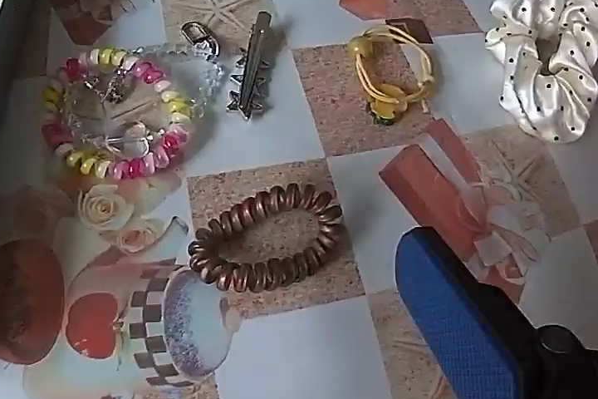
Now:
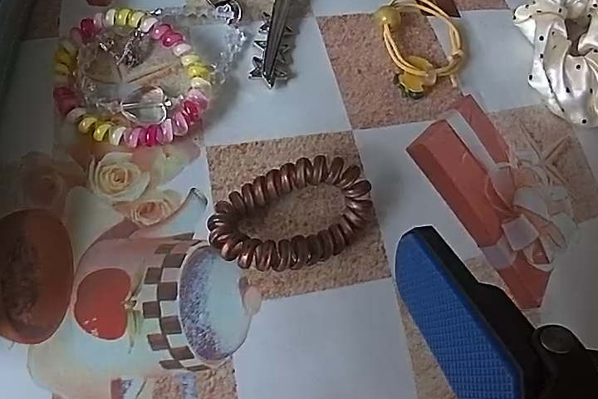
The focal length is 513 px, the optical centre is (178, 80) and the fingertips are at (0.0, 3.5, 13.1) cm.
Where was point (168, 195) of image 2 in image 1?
[151, 224]
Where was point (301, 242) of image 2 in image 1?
[276, 264]
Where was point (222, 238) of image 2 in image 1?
[201, 262]
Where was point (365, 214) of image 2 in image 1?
[338, 237]
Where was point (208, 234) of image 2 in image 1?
[189, 259]
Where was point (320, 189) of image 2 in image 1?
[294, 214]
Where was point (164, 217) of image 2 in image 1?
[148, 244]
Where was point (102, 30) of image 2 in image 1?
[87, 69]
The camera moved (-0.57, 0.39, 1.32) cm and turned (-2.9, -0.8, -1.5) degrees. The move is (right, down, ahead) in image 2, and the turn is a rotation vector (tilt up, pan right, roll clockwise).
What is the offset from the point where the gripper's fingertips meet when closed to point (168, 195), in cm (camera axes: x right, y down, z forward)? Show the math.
In image 1: (151, 224)
Lens distortion: small
Without the rotation = (151, 224) rotated by (2.9, 0.8, 1.5) degrees = (155, 196)
Shift in x = 155 - 168 = -13 px
Pixels from centre = 155 - 178 = -23 px
Depth = (focal length × move right - pixels from centre × move ahead) / shift = (513 × (-0.57) - (-23) × 1.32) / (-13) = (-292.41 - (-30.36)) / (-13) = -262.05 / (-13) = 20.2 cm
Right of the camera = (x - centre x) × depth / focal length = (168 - 178) × 20.2 / 513 = -0.4 cm
Down from the camera = (y - centre y) × depth / focal length = (195 - 80) × 20.2 / 513 = 4.5 cm
From the fingertips = (right, down, depth) - fingertips = (-0.4, 4.5, 20.2) - (0.0, 3.5, 13.1) = (-0.4, 1.0, 7.1) cm
Would the fingertips close on that exact spot? no
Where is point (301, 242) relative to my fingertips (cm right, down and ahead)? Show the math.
In image 1: (276, 264)
Lens distortion: significant, but it mostly cancels in the depth
Without the rotation = (276, 264) rotated by (2.9, 0.8, 1.5) degrees = (277, 238)
Shift in x = 277 - 301 = -24 px
Pixels from centre = 277 - 178 = 99 px
Depth = (focal length × move right - pixels from centre × move ahead) / shift = (513 × (-0.57) - 99 × 1.32) / (-24) = (-292.41 - 130.68) / (-24) = -423.09 / (-24) = 17.6 cm
Right of the camera ≈ 4.4 cm
Down from the camera ≈ 5.9 cm
From the fingertips = (right, down, depth) - fingertips = (4.4, 5.9, 17.6) - (0.0, 3.5, 13.1) = (4.4, 2.4, 4.5) cm
Would the fingertips close on that exact spot? no
